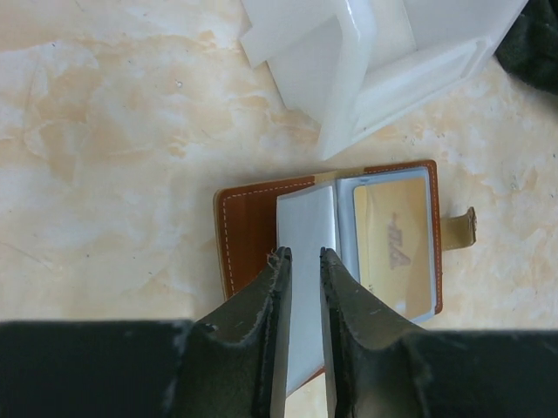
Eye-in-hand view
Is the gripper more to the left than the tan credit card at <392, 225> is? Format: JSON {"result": true}
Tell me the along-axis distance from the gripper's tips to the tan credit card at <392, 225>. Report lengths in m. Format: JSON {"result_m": 0.050}
